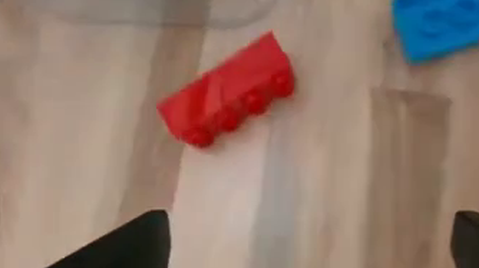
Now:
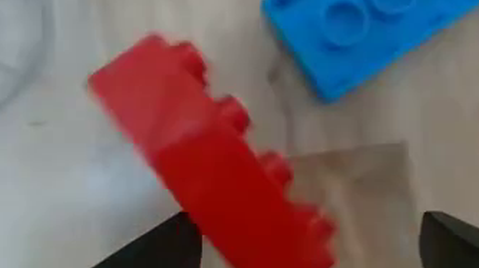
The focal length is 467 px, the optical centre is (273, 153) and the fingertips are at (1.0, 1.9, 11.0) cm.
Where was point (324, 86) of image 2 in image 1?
[411, 53]
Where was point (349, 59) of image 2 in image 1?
[429, 41]
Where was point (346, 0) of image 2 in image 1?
[438, 10]
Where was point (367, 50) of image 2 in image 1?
[441, 39]
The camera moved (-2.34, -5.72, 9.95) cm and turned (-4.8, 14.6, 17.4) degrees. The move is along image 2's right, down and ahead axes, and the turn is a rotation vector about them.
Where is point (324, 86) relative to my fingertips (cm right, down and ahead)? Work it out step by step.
Same point in image 1: (411, 53)
Lens distortion: small
Corrected for the turn = (411, 53) rotated by (4.8, -14.6, -17.4) degrees = (250, -3)
Parallax in y = -3 - 86 = -89 px
Pixels from centre = -3 - 153 = -156 px
Depth = (focal length * move down - pixels from centre * move ahead) / parallax = (467 * (-5.72) - (-156) * 9.95) / (-89) = (-2671.24 - (-1552.2)) / (-89) = -1119.04 / (-89) = 12.6 cm
Right of the camera = (x - centre x) * depth / focal length = (324 - 273) * 12.6 / 467 = 1.4 cm
Down from the camera = (y - centre y) * depth / focal length = (86 - 153) * 12.6 / 467 = -1.8 cm
Offset = (right, down, depth) - fingertips = (1.4, -1.8, 12.6) - (1.0, 1.9, 11.0) = (0.4, -3.7, 1.6) cm
Would the fingertips close on that exact spot? no
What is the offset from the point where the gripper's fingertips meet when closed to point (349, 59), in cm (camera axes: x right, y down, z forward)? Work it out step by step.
Same point in image 1: (429, 41)
Lens distortion: small
Corrected for the turn = (429, 41) rotated by (4.8, -14.6, -17.4) degrees = (264, -19)
Parallax in x = 264 - 349 = -85 px
Pixels from centre = 264 - 273 = -9 px
Depth = (focal length * move right - pixels from centre * move ahead) / parallax = (467 * (-2.34) - (-9) * 9.95) / (-85) = (-1092.78 - (-89.55)) / (-85) = -1003.23 / (-85) = 11.8 cm
Right of the camera = (x - centre x) * depth / focal length = (349 - 273) * 11.8 / 467 = 1.9 cm
Down from the camera = (y - centre y) * depth / focal length = (59 - 153) * 11.8 / 467 = -2.4 cm
Offset = (right, down, depth) - fingertips = (1.9, -2.4, 11.8) - (1.0, 1.9, 11.0) = (0.9, -4.3, 0.8) cm
Would the fingertips close on that exact spot? no
